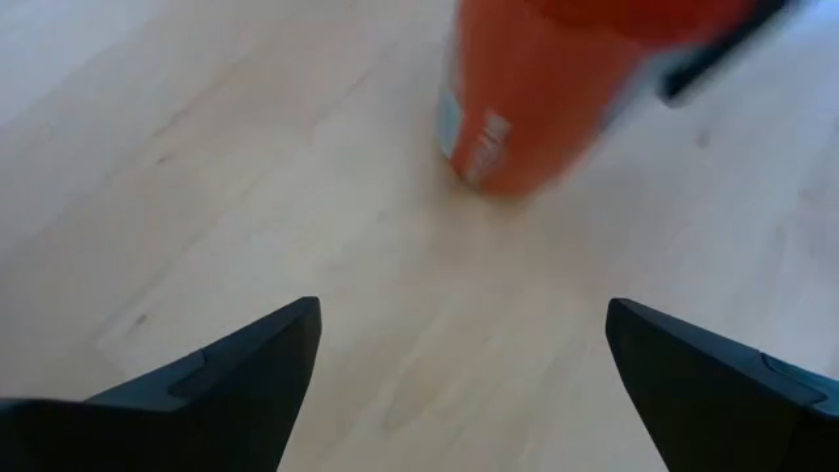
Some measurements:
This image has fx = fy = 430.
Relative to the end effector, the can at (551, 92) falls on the right.
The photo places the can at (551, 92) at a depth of 4.3 inches.
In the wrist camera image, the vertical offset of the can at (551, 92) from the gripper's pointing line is 2.1 inches up.
